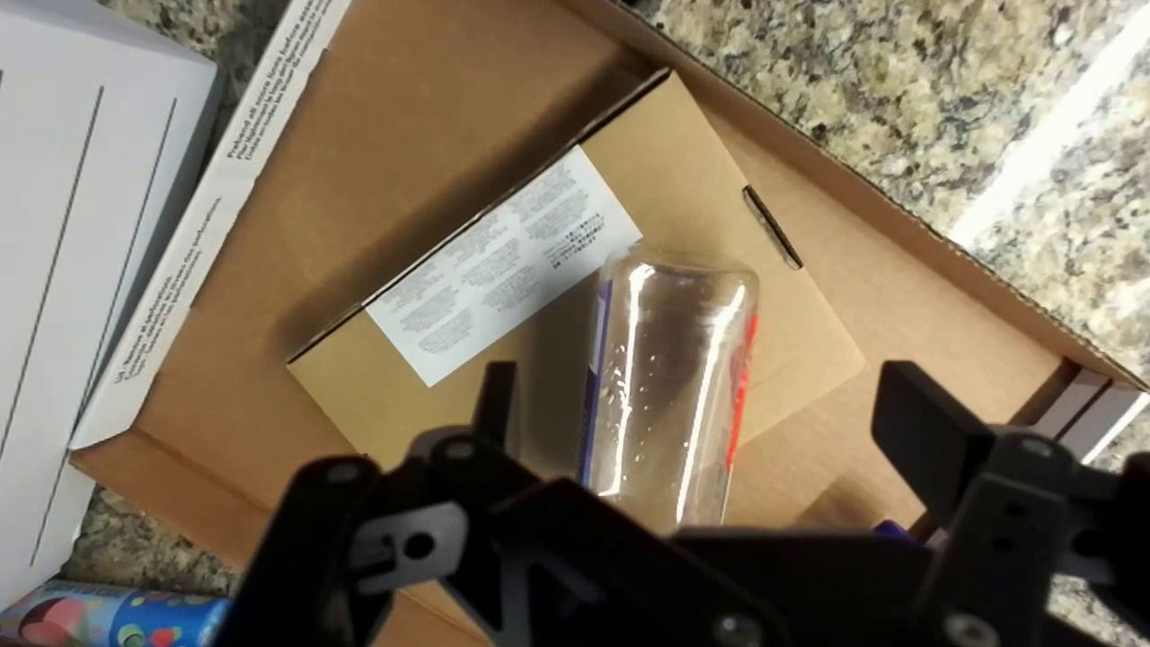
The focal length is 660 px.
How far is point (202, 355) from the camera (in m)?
0.35
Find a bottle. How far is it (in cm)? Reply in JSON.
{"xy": [676, 320], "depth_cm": 25.1}
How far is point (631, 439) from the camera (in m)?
0.27
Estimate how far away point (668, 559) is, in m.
0.08
